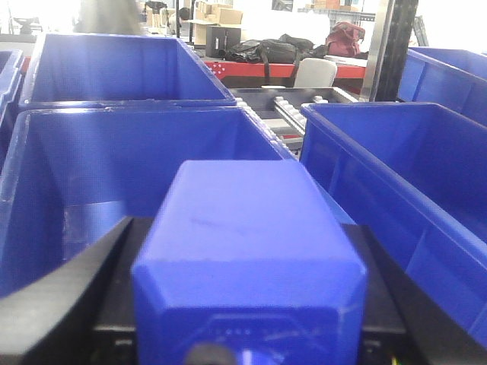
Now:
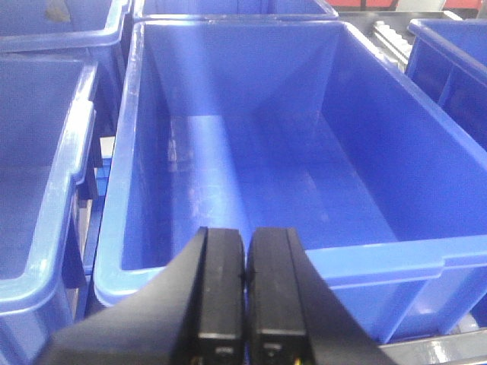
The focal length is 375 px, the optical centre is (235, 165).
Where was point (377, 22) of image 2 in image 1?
[277, 97]
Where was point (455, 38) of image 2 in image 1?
[341, 118]
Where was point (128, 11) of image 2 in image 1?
[12, 100]
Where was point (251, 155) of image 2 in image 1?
hidden
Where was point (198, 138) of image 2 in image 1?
[96, 230]
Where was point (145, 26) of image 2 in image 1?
[32, 115]
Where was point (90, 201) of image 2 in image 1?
out of view
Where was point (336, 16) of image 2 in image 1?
[235, 101]
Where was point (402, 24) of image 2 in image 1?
[299, 100]
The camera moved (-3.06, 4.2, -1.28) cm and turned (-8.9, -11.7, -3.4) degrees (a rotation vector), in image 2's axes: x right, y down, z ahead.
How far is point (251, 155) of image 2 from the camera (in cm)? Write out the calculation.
Match in image 1: hidden, so can't triangulate
Estimated depth ≈ 61.3 cm
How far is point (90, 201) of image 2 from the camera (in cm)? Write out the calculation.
Match in image 1: out of view, so can't triangulate
Estimated depth ≈ 41.0 cm
